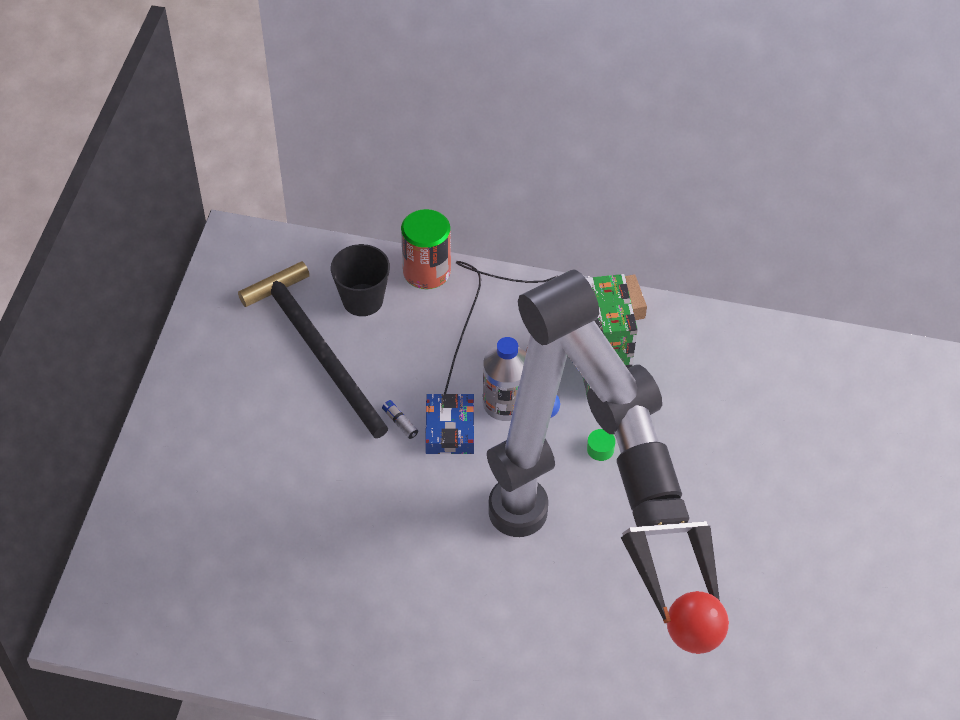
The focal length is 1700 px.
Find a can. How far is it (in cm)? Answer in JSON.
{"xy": [426, 248], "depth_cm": 253.0}
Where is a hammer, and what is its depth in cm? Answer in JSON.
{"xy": [313, 339], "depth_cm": 252.9}
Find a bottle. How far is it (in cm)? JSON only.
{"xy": [502, 378], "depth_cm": 239.6}
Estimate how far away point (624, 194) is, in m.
2.976
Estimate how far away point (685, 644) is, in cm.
195.2
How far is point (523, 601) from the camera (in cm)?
230.9
